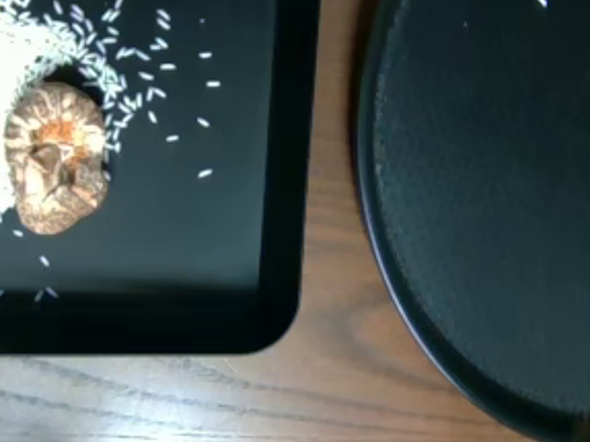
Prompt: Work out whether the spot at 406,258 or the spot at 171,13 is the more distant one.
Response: The spot at 406,258 is further away.

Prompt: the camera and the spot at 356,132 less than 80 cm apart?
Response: Yes.

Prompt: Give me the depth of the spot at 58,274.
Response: It's roughly 30.6 cm from the lens.

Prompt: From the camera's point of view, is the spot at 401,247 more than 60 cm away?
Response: No.

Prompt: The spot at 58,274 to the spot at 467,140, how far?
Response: Estimated: 21.5 cm.

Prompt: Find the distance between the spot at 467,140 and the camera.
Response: The depth is 35.1 cm.

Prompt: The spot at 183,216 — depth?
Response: 31.8 cm or so.

